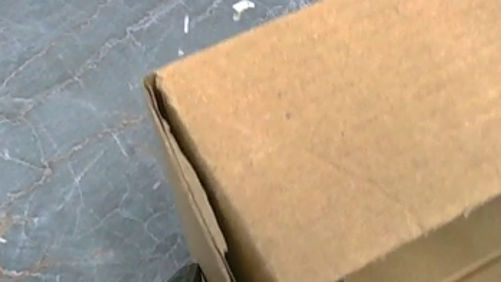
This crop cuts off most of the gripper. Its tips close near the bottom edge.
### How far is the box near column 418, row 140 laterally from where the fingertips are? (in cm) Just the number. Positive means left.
-2.9

